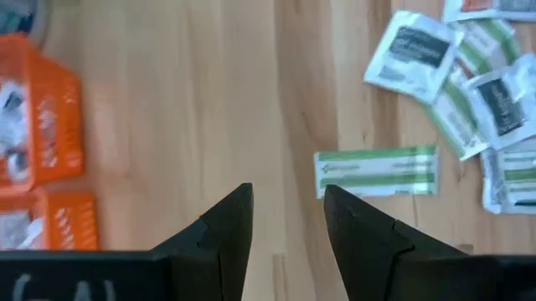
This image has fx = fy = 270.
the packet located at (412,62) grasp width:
5 centimetres
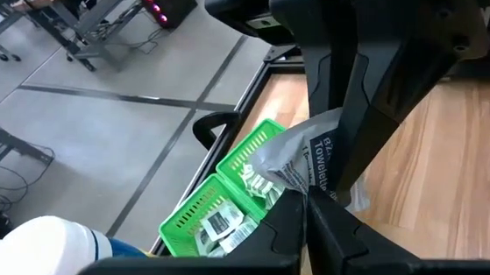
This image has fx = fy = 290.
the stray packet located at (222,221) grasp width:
5 centimetres
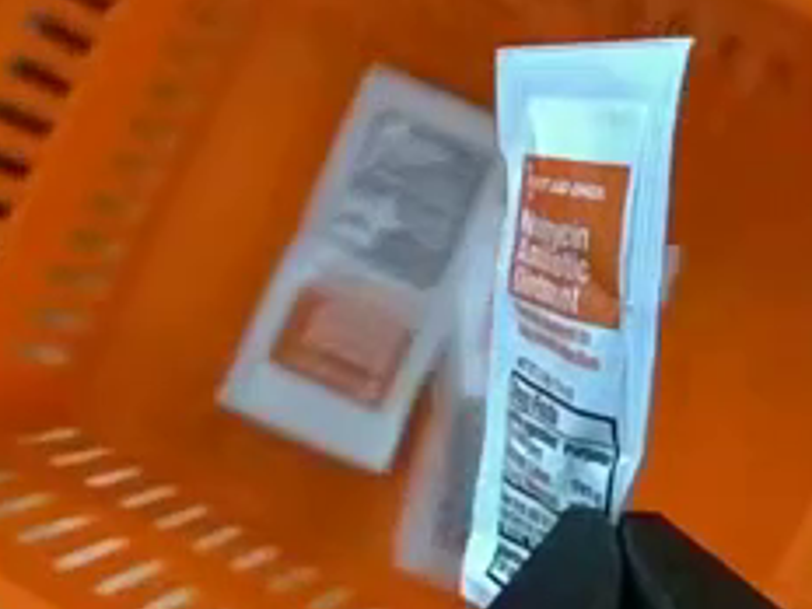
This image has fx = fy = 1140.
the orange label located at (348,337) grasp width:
2 centimetres
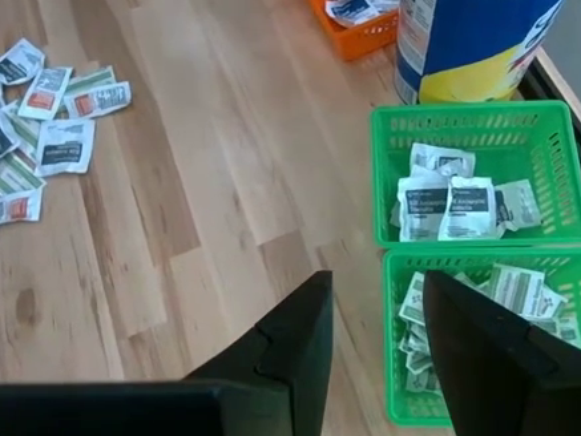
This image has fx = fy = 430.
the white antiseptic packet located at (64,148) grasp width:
5 centimetres
